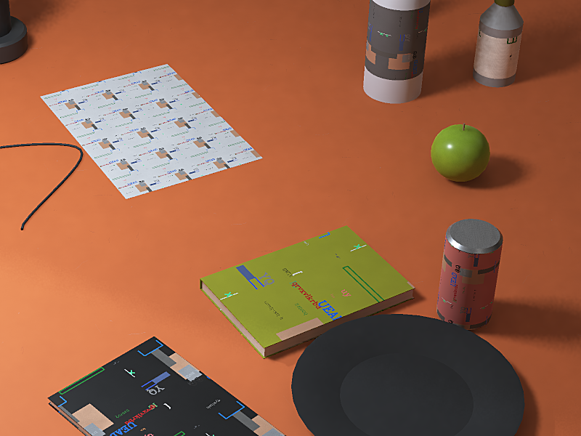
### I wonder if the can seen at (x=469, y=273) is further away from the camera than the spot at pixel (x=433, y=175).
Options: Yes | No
No

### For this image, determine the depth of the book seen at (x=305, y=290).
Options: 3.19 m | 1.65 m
1.65 m

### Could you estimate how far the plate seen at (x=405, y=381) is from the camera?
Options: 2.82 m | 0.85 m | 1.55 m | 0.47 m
1.55 m

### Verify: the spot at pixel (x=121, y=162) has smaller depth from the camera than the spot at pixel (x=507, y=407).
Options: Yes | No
No

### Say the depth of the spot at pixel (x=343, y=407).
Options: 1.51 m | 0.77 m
1.51 m

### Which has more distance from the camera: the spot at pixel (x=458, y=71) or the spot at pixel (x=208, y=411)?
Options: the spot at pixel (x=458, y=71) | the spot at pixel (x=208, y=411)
the spot at pixel (x=458, y=71)

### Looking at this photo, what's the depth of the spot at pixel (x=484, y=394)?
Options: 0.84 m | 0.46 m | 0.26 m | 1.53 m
1.53 m

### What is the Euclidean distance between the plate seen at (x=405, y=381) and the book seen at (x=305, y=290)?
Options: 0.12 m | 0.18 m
0.18 m

